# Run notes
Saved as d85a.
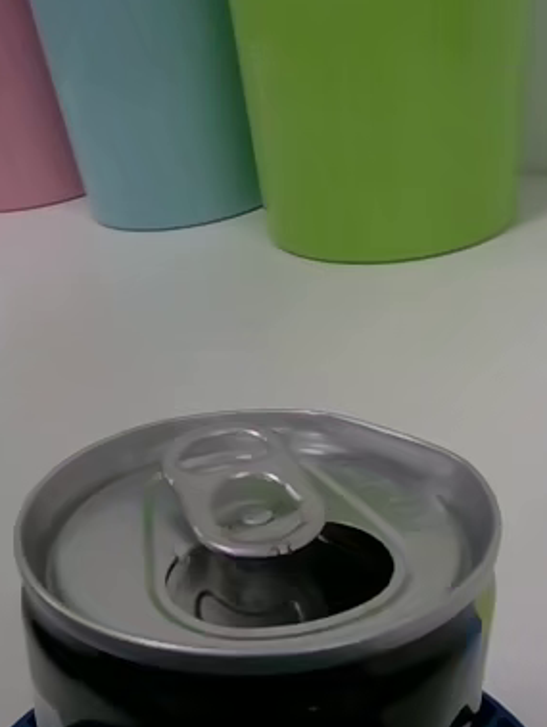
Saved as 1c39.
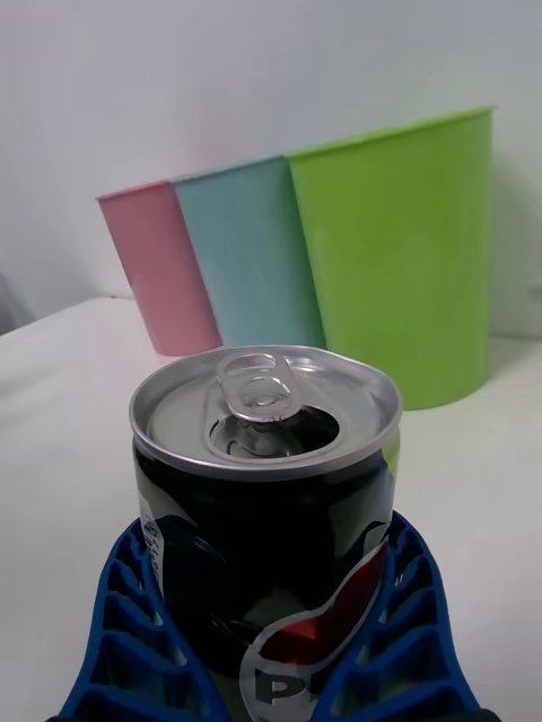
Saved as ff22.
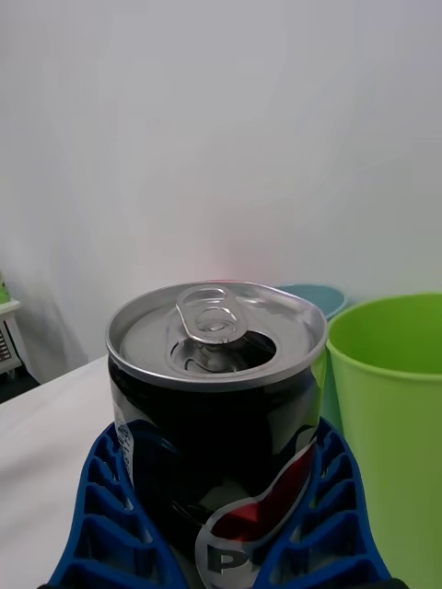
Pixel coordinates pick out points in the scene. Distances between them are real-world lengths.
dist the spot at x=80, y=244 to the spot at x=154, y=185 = 0.49 meters
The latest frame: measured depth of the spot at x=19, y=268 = 1.82 meters
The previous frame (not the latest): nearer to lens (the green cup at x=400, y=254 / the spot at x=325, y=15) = the green cup at x=400, y=254
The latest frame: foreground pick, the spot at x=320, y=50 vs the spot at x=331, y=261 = the spot at x=320, y=50
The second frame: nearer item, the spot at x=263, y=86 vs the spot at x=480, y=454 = the spot at x=480, y=454
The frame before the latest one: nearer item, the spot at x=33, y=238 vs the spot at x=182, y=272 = the spot at x=182, y=272
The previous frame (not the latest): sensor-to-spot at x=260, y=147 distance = 0.56 meters
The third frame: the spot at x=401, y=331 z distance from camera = 0.37 meters
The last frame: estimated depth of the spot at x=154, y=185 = 0.69 meters
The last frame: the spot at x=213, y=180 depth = 0.56 meters
